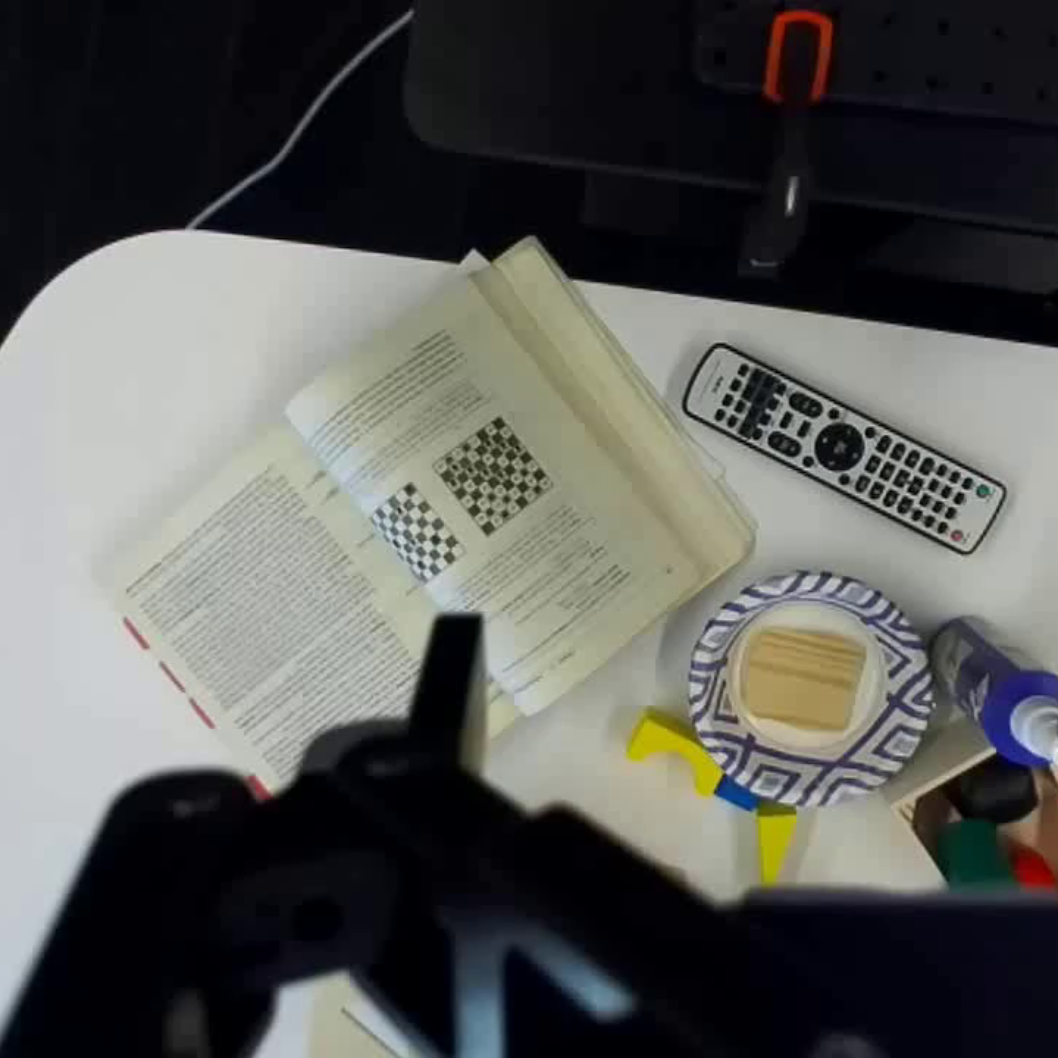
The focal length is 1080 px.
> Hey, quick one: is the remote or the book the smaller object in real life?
remote
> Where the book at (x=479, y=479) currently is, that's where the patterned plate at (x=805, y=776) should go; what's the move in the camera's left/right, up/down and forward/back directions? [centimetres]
20.0 left, 18.3 up, 2.9 back
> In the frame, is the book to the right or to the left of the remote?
left
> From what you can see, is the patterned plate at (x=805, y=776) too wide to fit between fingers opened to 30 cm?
No.
